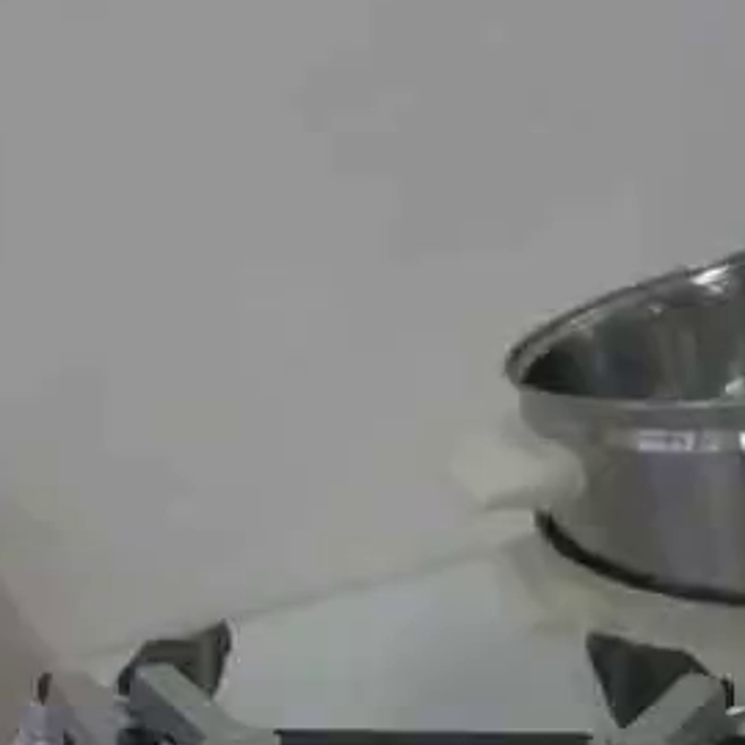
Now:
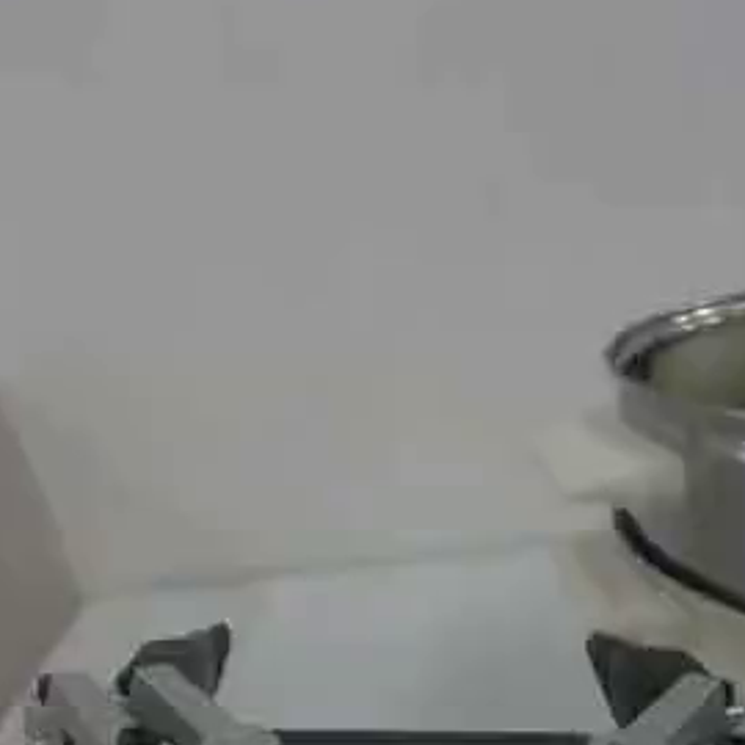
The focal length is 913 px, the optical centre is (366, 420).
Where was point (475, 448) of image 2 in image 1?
[418, 466]
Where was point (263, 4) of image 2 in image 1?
[150, 65]
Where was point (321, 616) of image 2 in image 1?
[288, 653]
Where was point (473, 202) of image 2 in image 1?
[380, 229]
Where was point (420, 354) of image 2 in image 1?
[351, 382]
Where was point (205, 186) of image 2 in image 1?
[118, 247]
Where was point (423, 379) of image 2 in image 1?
[357, 406]
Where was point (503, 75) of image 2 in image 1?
[392, 105]
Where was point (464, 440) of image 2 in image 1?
[406, 459]
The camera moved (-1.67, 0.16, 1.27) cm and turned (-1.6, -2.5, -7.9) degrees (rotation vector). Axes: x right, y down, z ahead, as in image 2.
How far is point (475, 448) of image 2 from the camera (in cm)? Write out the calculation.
Match in image 1: (418, 466)
Lens distortion: small
Without the rotation = (418, 466) rotated by (1.6, 2.5, 7.9) degrees = (453, 450)
Shift in x = 453 - 475 = -22 px
Pixels from centre = 453 - 366 = 87 px
Depth = (focal length * move right - pixels from centre * move ahead) / shift = (913 * (-1.67) - 87 * 1.27) / (-22) = (-1524.71 - 110.49) / (-22) = -1635.2 / (-22) = 74.3 cm
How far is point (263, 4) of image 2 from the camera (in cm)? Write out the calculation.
Match in image 1: (150, 65)
Lens distortion: small
Without the rotation = (150, 65) rotated by (1.6, 2.5, 7.9) degrees = (242, 15)
Shift in x = 242 - 263 = -21 px
Pixels from centre = 242 - 366 = -124 px
Depth = (focal length * move right - pixels from centre * move ahead) / shift = (913 * (-1.67) - (-124) * 1.27) / (-21) = (-1524.71 - (-157.48)) / (-21) = -1367.23 / (-21) = 65.1 cm
